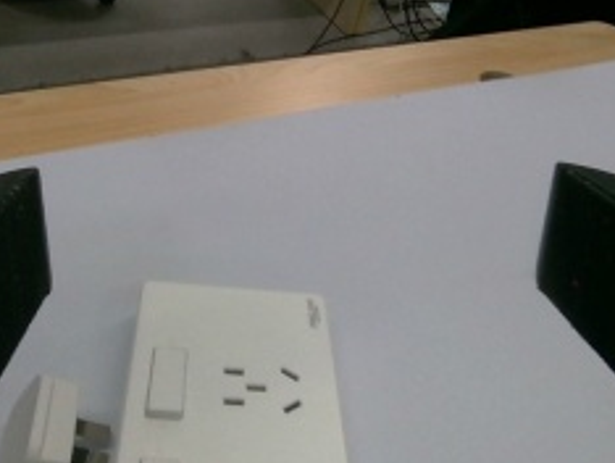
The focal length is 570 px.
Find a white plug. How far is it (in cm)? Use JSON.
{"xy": [56, 443], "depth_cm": 19.6}
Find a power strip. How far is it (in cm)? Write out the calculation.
Position in the image: (232, 401)
Edge pixels: (130, 377), (335, 377)
Size in the image = 335 - 130 = 205 px
Real size ≈ 8.4 cm
Distance = focal length * real size / size in the image = 570 * 8.4 / 205 = 23.4 cm
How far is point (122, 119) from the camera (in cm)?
42.0
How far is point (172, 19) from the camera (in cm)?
174.5
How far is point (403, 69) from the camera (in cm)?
52.7
